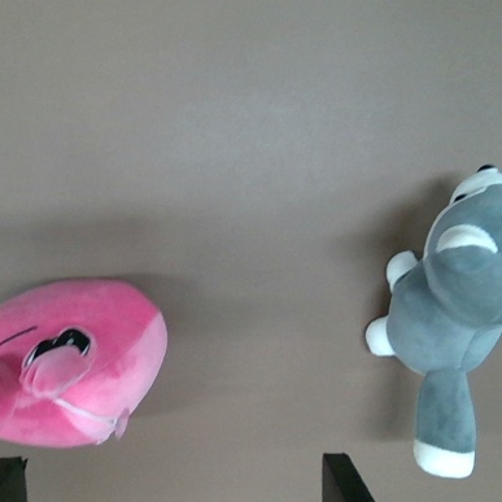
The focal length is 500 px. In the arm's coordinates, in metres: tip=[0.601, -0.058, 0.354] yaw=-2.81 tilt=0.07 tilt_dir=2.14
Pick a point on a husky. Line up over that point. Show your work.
Husky: at (484, 305)
Where the gripper would land: (187, 274)
Offset right in the picture ≈ 0.235 m
Offset up in the picture ≈ -0.006 m
Picture right, in the arm's axes = (cos(yaw), sin(yaw)) = (cos(-2.81), sin(-2.81)) = (-0.946, -0.326)
Picture up, in the arm's axes = (-sin(yaw), cos(yaw)) = (0.326, -0.946)
Move = offset right · picture right + offset up · picture up = 0.235 · (-0.946, -0.326) + (-0.006) · (0.326, -0.946) = (-0.224, -0.071) m
Target = tip + move = (0.601, -0.058) + (-0.224, -0.071) = (0.377, -0.129) m
Distance to move = √((-0.224)² + (-0.071)²) = 0.235 m
Lined up to begin with (within 0.02 m)? 0.235 ≥ 0.02, so no
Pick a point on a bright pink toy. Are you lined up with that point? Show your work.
Bright pink toy: at (56, 382)
Where the gripper would land: (187, 274)
Offset right in the picture ≈ -0.086 m
Offset up in the picture ≈ -0.037 m
Picture right, in the arm's axes = (cos(yaw), sin(yaw)) = (cos(-2.81), sin(-2.81)) = (-0.946, -0.326)
Picture up, in the arm's axes = (-sin(yaw), cos(yaw)) = (0.326, -0.946)
Move = offset right · picture right + offset up · picture up = -0.086 · (-0.946, -0.326) + (-0.037) · (0.326, -0.946) = (0.069, 0.063) m
Target = tip + move = (0.601, -0.058) + (0.069, 0.063) = (0.670, 0.005) m
Distance to move = √(0.069² + 0.063²) = 0.093 m
Lined up (within 0.02 m)? 0.093 ≥ 0.02, so no
